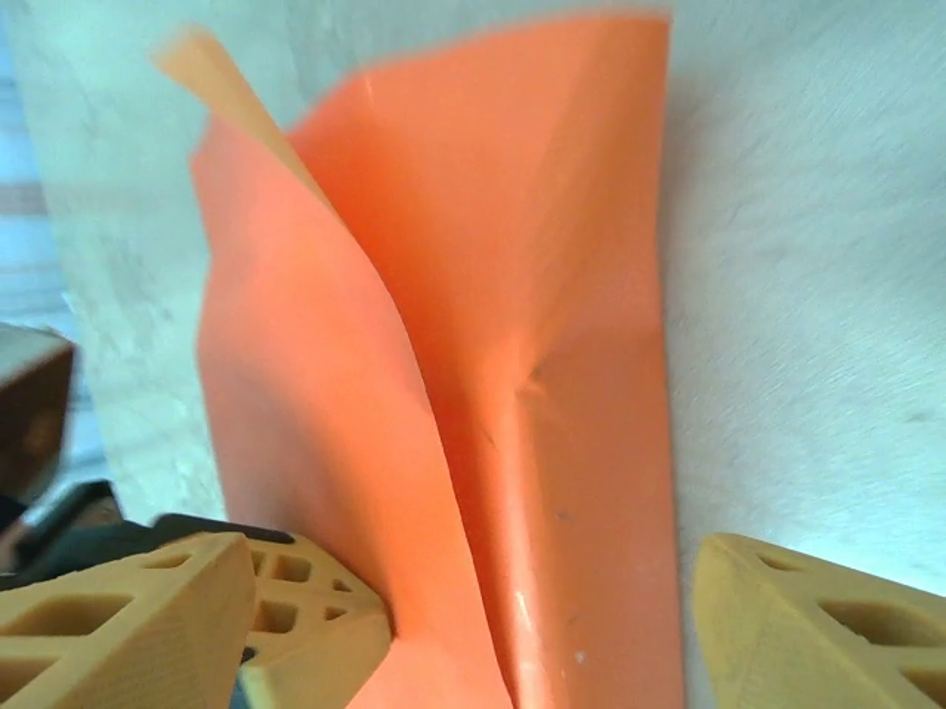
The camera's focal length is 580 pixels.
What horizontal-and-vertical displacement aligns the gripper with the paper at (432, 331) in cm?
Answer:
left 0.9 cm / up 2.3 cm
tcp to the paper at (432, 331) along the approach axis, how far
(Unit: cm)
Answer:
3.8 cm
